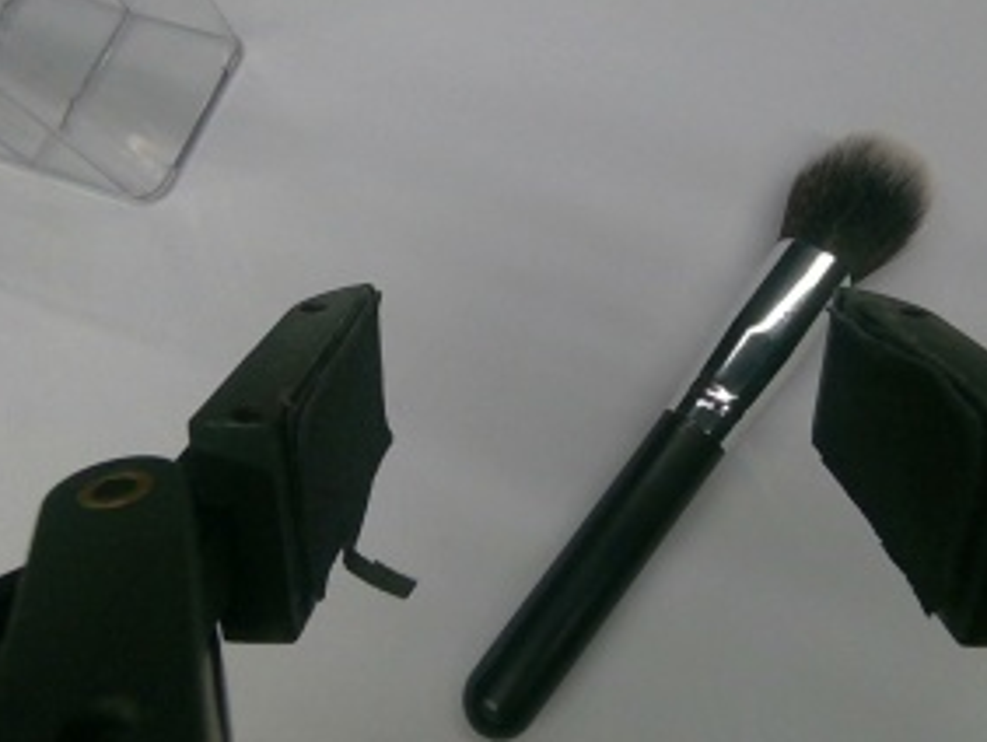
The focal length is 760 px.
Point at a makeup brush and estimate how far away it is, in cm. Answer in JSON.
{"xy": [859, 194], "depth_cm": 17.6}
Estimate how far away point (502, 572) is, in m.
0.18
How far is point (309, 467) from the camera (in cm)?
7.6
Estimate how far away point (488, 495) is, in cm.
18.4
